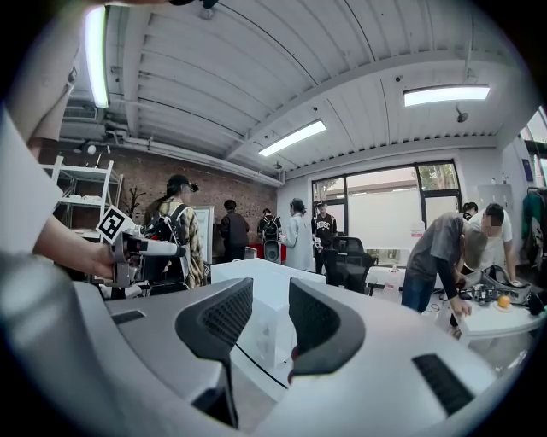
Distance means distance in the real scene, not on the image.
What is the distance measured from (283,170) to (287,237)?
2.890 meters

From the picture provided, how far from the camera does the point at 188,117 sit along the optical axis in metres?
1.571

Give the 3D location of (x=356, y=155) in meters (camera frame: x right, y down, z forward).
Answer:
(1.883, -1.374, 2.505)

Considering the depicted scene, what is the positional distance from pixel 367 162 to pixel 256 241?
11.484 ft

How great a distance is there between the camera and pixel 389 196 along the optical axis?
232.2 cm

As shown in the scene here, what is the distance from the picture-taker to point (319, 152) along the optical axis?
8.919ft

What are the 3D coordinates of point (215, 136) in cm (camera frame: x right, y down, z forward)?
(-115.0, -156.8, 217.8)

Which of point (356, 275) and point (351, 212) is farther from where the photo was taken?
point (351, 212)

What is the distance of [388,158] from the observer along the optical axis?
2.138 metres

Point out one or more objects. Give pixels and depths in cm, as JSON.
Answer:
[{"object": "microwave", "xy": [273, 278], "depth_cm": 49.1}]

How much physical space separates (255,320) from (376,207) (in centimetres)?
330.1

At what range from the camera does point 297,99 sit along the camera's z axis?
133.9 centimetres

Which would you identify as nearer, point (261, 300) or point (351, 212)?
point (261, 300)

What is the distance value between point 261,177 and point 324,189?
5.788ft

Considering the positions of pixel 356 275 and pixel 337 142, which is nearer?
pixel 356 275

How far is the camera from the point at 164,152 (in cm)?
184.4

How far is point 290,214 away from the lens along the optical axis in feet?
13.179

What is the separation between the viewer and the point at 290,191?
158.85 inches
